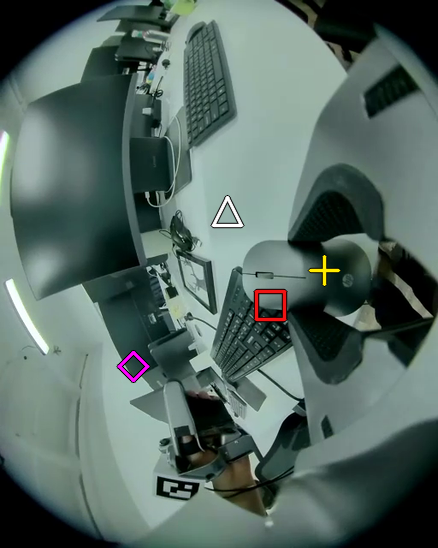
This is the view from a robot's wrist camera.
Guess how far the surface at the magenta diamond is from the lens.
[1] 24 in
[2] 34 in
1
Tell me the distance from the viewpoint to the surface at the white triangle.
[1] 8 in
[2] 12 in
1
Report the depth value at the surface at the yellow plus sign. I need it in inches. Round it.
4 in
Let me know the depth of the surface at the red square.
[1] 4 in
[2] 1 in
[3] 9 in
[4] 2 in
1
